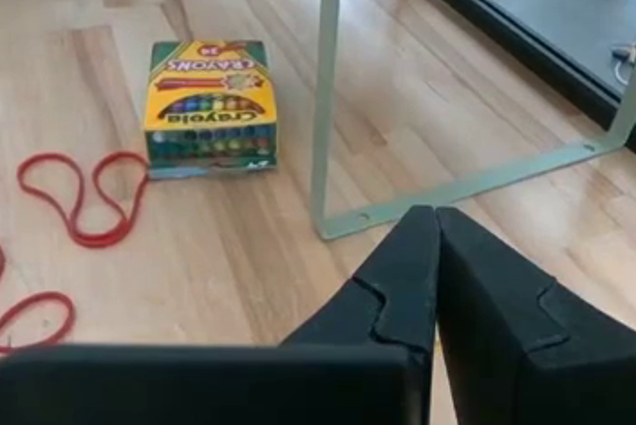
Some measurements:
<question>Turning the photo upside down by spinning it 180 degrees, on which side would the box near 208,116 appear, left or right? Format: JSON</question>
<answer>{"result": "right"}</answer>
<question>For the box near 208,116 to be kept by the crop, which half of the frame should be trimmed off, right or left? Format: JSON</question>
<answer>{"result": "right"}</answer>
